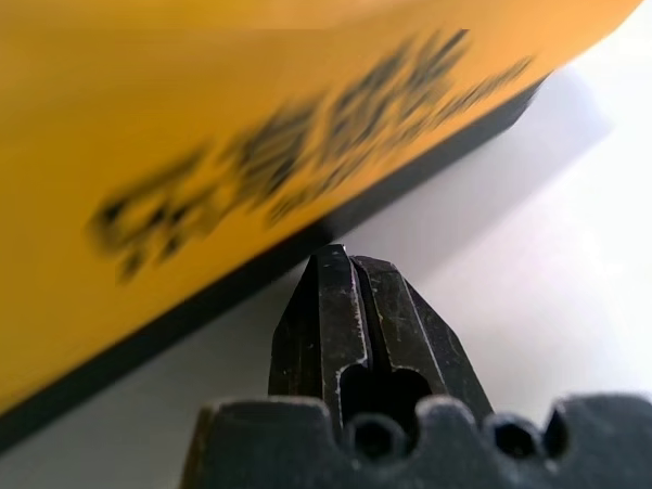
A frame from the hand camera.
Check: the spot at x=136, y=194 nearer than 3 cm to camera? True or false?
false

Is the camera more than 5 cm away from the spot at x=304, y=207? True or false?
true

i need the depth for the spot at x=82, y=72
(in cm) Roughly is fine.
~5 cm

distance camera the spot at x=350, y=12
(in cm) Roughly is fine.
~6 cm

